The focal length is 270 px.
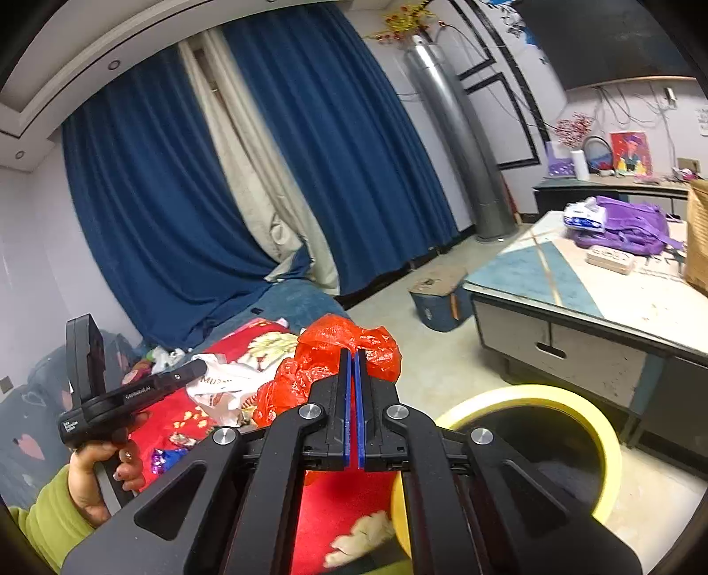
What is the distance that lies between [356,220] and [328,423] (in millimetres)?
1939

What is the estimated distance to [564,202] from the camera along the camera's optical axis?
1.23 m

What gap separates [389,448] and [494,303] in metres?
0.76

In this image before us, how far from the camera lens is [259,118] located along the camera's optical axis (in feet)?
5.08

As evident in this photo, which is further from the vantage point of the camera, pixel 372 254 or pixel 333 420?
pixel 372 254

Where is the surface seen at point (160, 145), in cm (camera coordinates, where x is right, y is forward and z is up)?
(-135.6, 136.1, 102.6)

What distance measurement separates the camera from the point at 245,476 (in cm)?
6.1

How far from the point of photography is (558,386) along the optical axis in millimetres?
594

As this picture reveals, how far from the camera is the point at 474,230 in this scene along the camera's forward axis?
233.0 cm

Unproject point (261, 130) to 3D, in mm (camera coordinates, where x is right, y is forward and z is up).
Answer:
(-623, 1563, 1104)

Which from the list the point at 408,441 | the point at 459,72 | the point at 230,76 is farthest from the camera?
the point at 459,72

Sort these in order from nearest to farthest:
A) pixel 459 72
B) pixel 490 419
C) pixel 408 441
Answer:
pixel 408 441, pixel 490 419, pixel 459 72

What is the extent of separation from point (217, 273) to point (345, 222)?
98.6cm

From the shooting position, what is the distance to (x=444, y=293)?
122.9 cm

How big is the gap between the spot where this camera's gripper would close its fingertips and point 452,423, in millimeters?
268

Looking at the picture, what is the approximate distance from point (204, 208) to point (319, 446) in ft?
6.22

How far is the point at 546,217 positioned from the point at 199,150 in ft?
6.75

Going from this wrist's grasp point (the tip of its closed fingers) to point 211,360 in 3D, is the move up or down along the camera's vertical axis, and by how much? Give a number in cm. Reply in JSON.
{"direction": "down", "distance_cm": 4.0}

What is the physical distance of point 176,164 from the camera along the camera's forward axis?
4.698 ft

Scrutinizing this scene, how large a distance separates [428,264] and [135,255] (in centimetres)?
225.5

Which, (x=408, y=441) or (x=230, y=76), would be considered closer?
(x=408, y=441)

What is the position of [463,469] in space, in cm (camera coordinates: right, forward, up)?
(3.3, 6.2, -5.2)

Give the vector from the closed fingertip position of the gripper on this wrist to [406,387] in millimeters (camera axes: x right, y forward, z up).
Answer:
(234, 982, -386)

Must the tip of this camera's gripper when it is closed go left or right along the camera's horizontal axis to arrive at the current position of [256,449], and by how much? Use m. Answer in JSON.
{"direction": "left", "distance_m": 0.030}

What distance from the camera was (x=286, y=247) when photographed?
169.9 centimetres

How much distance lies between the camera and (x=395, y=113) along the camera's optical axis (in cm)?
181.2

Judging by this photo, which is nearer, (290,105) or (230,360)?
(230,360)
